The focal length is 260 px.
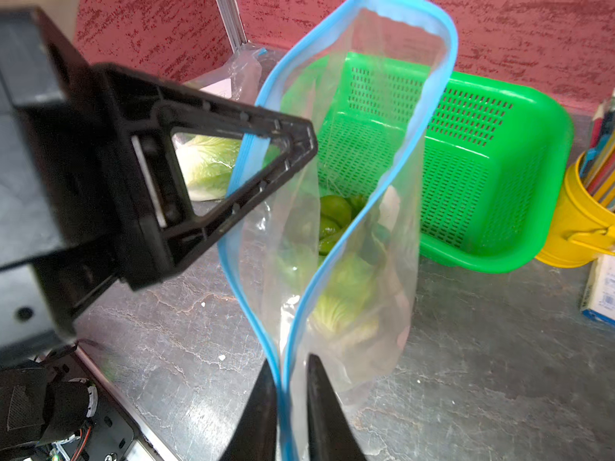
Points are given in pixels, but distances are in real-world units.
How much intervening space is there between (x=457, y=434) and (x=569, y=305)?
203mm

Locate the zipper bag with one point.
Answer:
[399,304]

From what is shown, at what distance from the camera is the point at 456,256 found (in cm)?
28.6

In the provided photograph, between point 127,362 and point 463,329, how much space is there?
1.546 feet

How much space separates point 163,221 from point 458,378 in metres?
0.37

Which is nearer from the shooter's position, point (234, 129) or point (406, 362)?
point (234, 129)

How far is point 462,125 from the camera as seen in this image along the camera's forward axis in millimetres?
429

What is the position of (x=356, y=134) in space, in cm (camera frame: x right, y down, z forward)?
(9.0, -16.9, 49.2)

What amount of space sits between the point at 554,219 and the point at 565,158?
0.215ft

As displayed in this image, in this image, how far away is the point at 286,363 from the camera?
8.3 centimetres

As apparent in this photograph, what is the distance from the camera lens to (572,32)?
16.20 inches

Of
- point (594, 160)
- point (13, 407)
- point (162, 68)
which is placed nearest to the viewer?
point (13, 407)

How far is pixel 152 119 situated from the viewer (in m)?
0.08

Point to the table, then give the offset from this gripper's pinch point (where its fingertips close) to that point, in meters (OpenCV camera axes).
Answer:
(483,379), offset (0.211, 0.114, 0.227)

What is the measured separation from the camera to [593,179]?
0.950 feet

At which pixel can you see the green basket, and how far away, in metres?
(502,179), 0.413 metres

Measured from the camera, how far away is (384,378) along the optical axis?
13.06 inches

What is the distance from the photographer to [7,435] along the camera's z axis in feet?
0.73

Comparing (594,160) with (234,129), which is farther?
(594,160)

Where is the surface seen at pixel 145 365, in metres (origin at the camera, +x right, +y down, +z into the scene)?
(-0.237, 0.184, 0.364)
